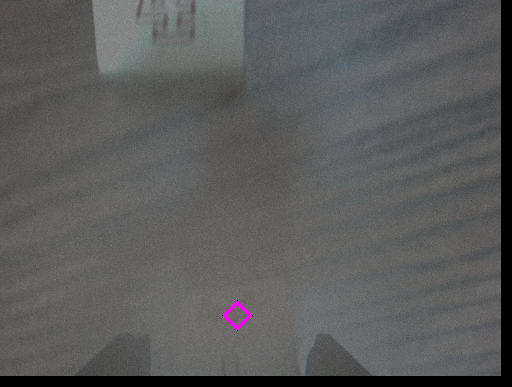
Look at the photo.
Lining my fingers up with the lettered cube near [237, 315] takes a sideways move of 0.7 centimeters right.
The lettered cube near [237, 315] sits 9.4 centimeters from the camera.
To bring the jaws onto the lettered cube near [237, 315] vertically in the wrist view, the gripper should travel 1.0 centimeters up.
